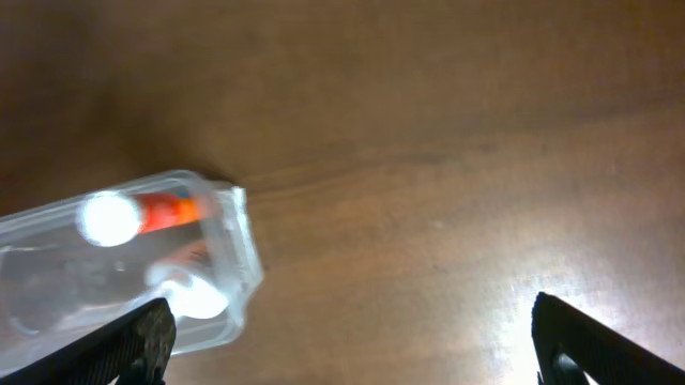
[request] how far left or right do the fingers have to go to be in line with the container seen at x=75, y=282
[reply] 29 cm left
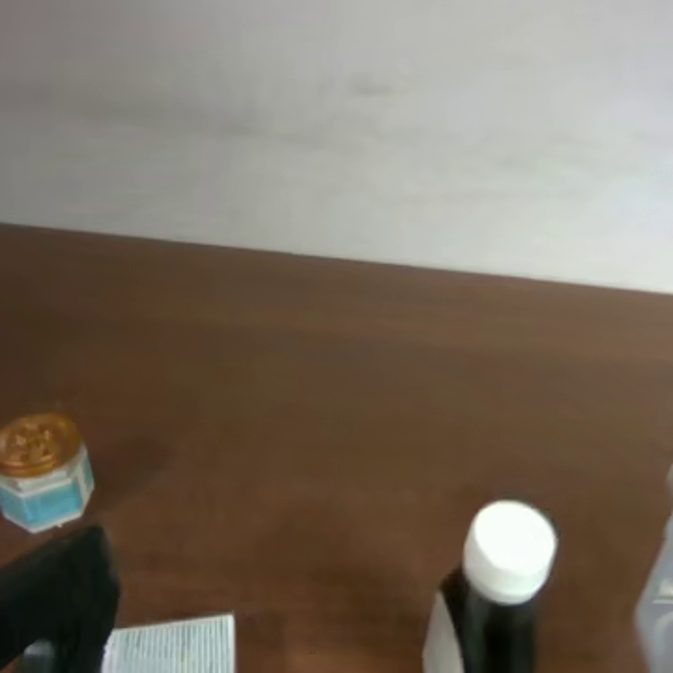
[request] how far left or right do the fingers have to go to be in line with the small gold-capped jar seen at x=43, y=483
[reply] 18 cm left
